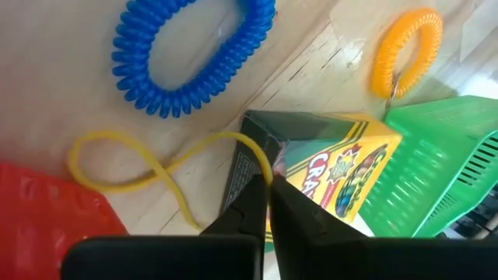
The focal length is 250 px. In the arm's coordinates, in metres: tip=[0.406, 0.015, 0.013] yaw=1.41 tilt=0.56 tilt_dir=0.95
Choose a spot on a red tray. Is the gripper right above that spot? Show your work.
Red tray: pixel (47, 204)
Where the gripper would land: (243, 153)
Gap right in the image ≈ -0.076 m
Gap up in the image ≈ 0.019 m (measured in the arm's xy plane; from this camera angle, the point appears below the landing spot)
Image right, in the arm's axes = (cos(yaw), sin(yaw)) = (cos(1.41), sin(1.41)) = (0.160, 0.987)
Image up, in the arm's axes = (-sin(yaw), cos(yaw)) = (-0.987, 0.160)
Move = gap right * image right + gap up * image up = -0.076 * (0.160, 0.987) + 0.019 * (-0.987, 0.160) = (-0.031, -0.072) m
New position = tip + move = (0.406, 0.015) + (-0.031, -0.072) = (0.375, -0.057) m
Distance to move = sqrt((-0.031)^2 + (-0.072)^2) = 0.078 m
Lined up (within 0.02 m)? 0.078 >= 0.02, so no
